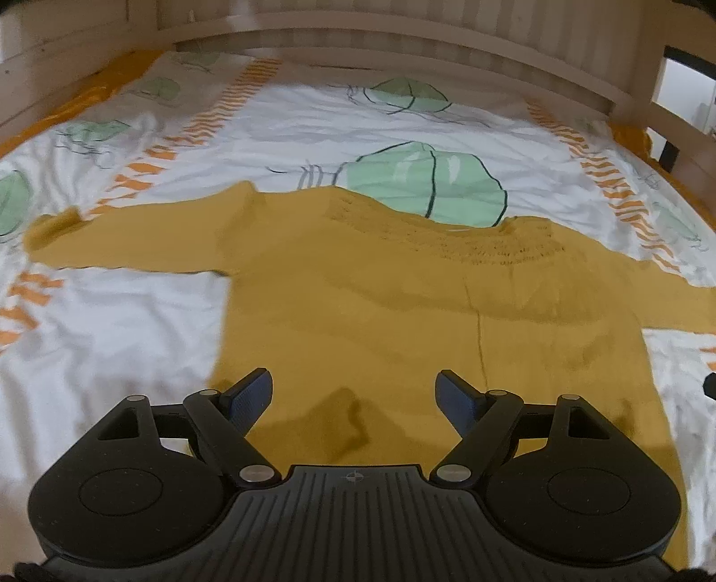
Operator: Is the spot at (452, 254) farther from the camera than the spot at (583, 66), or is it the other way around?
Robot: spot at (583, 66)
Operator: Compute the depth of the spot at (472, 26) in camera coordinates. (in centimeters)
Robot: 77.5
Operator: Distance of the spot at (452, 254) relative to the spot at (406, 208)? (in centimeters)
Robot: 9.8
